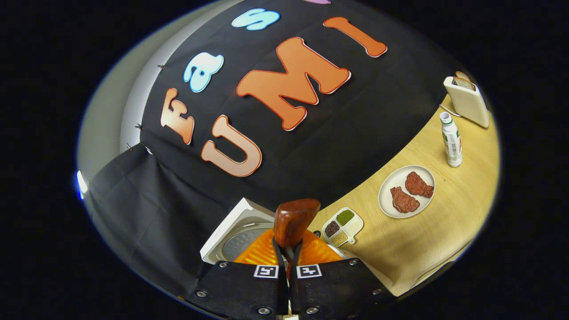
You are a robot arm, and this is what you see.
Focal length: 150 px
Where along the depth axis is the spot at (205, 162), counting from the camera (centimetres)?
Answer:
76.8 centimetres.
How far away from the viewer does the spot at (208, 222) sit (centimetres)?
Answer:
I'd say 72.2 centimetres.
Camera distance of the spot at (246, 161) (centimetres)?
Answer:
Somewhere near 66.7 centimetres.
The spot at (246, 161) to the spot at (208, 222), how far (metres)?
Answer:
Approximately 0.526 metres.
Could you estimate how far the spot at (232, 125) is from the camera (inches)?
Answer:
Roughly 22.5 inches from the viewpoint.
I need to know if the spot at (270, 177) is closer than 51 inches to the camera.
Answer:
yes
